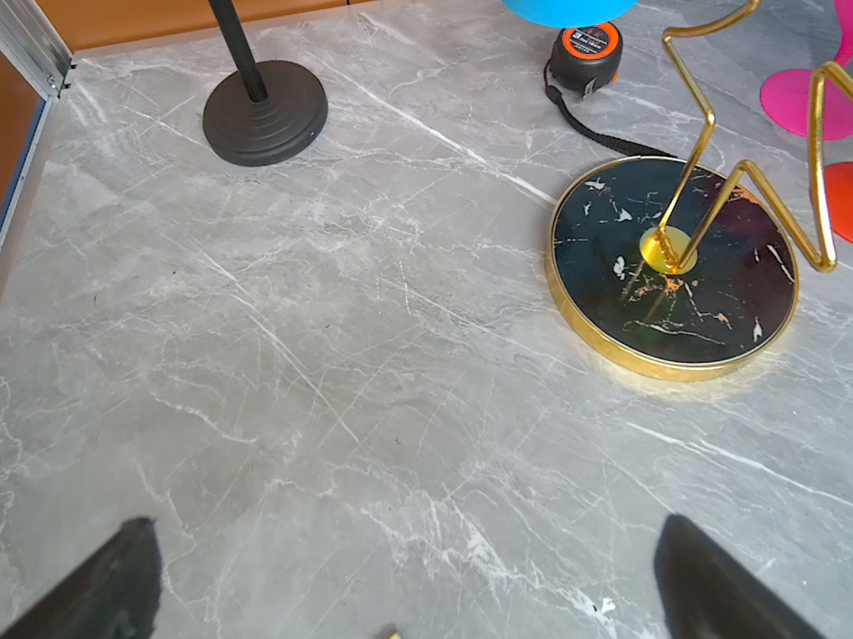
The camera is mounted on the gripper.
shift to point the jaws at the tape measure at (587,47): right by 14.4 cm, then up by 4.2 cm
the black stand at (268,104) fingertip range: 40.9 cm
axial distance tip to the tape measure at (587,47): 38.7 cm
